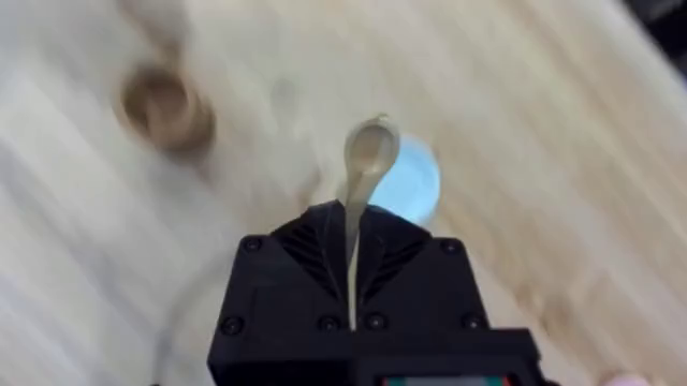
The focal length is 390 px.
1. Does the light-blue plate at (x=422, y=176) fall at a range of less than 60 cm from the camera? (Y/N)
Y
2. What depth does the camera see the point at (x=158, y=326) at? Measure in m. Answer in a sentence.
The point at (x=158, y=326) lies at roughly 0.319 m from the camera.
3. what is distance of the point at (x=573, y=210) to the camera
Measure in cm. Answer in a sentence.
The point at (x=573, y=210) lies at roughly 39.7 cm from the camera.
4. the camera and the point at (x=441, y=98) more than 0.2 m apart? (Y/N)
Y
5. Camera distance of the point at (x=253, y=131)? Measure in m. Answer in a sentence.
The depth of the point at (x=253, y=131) is 0.349 m.
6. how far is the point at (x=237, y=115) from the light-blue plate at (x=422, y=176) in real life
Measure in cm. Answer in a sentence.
Taking depth into account, the light-blue plate at (x=422, y=176) and the point at (x=237, y=115) are 17.6 cm apart.
